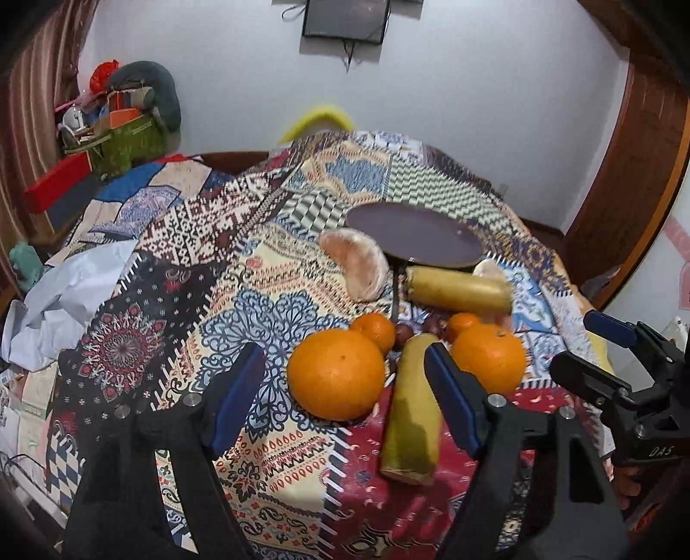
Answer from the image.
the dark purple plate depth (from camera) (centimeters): 35.7
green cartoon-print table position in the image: Green cartoon-print table not visible
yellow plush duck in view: False
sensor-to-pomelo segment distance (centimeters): 26.2
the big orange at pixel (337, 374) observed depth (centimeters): 14.5
